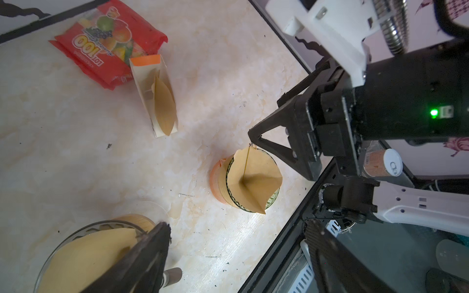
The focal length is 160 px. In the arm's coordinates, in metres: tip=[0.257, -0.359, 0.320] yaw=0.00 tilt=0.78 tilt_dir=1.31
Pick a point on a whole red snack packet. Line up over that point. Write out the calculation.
Whole red snack packet: pixel (106, 43)
Where the gripper would land: (202, 200)
Offset right in the image ≈ -0.219 m
Offset up in the image ≈ 0.301 m
Image right, in the arm's axes = (cos(yaw), sin(yaw)) = (cos(0.00), sin(0.00)) = (1.000, 0.000)
Image up, in the arm's axes = (-sin(yaw), cos(yaw)) = (0.000, 1.000)
Move = offset right × image right + offset up × image up = -0.219 × (1.000, 0.000) + 0.301 × (0.000, 1.000) = (-0.219, 0.301) m
Goal = tip + move = (0.257, -0.359) + (-0.219, 0.301) = (0.038, -0.058) m
Distance to move = √((-0.219)² + 0.301²) = 0.372 m
Lined up to begin with (within 0.02 m)? 0.372 ≥ 0.02, so no
